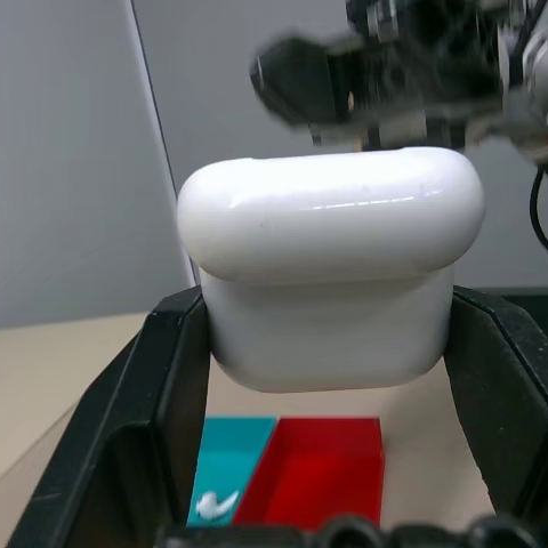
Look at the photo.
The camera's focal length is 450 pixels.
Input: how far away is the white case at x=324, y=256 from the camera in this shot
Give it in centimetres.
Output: Approximately 7.3 cm.
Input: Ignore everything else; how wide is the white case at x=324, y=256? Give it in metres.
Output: That'd be about 0.045 m.
